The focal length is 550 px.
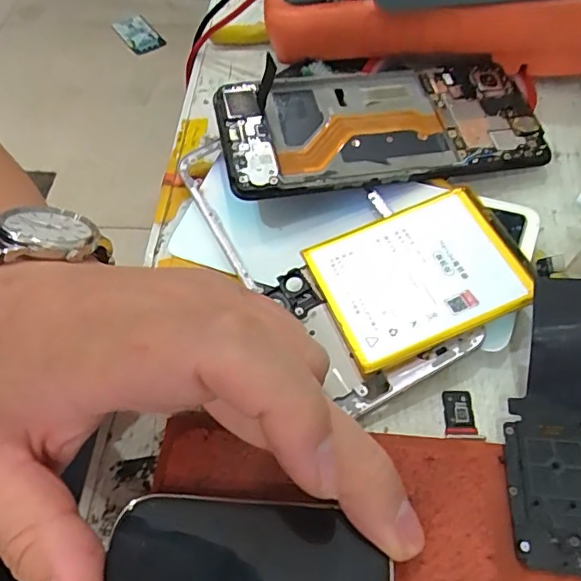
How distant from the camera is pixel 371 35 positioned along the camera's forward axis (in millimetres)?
296

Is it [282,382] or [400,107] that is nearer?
[282,382]

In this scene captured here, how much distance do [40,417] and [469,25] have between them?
0.260m

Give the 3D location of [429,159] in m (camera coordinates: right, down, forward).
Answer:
(0.065, -0.061, 0.259)

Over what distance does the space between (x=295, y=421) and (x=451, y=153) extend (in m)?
0.181

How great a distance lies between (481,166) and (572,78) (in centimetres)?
9.5

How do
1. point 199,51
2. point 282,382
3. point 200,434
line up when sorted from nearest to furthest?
1. point 282,382
2. point 200,434
3. point 199,51

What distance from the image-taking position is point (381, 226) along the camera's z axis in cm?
23.2

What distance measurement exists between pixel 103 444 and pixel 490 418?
0.477 ft

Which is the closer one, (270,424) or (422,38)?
(270,424)

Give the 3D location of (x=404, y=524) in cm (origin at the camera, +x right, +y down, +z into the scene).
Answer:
(3.0, 6.1, 14.5)

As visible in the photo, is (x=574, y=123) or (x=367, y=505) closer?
(x=367, y=505)

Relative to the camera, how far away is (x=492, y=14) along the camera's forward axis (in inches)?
10.57

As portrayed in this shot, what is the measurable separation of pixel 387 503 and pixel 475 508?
3.2cm

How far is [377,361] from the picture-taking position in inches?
8.11

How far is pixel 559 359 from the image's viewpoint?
0.198 meters

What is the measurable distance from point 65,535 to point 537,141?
25.4 centimetres

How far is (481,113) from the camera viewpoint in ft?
0.905

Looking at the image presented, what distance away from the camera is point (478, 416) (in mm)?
207

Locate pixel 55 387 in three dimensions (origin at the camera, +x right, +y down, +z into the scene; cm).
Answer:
(-6.1, 2.5, 14.4)

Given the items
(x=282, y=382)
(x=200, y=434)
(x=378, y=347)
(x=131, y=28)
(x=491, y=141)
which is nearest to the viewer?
(x=282, y=382)

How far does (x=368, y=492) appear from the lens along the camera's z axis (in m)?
0.143

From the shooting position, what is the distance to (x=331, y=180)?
24.8 centimetres
